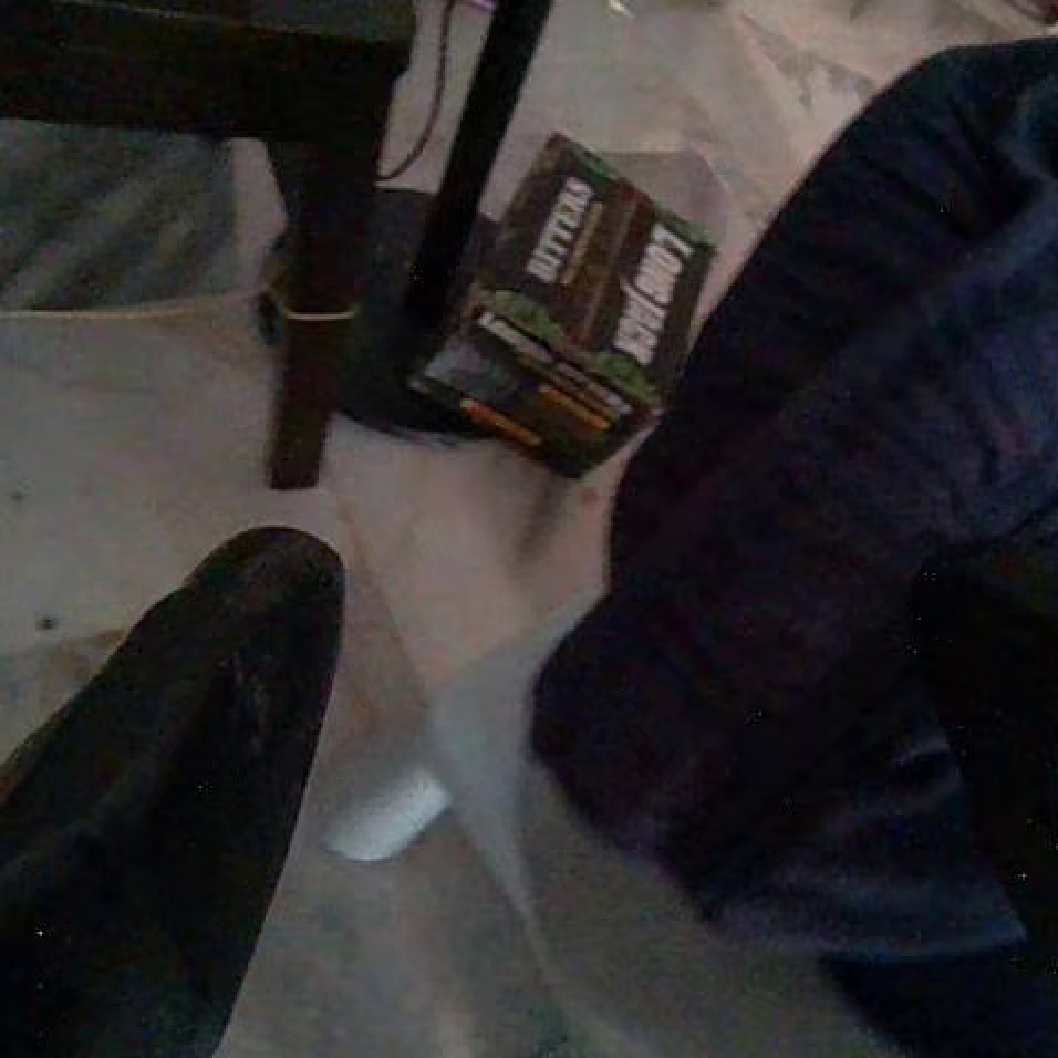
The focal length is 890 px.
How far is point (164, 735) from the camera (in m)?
0.061
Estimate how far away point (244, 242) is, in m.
0.890
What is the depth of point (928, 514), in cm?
11.9
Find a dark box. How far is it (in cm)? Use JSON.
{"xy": [563, 353], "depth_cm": 77.2}
